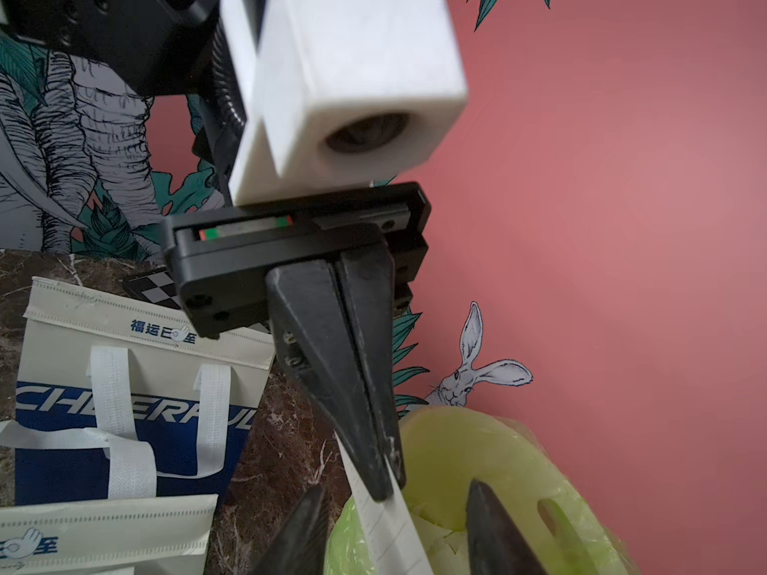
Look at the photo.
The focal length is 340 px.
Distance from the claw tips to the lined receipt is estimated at 0.027 meters.
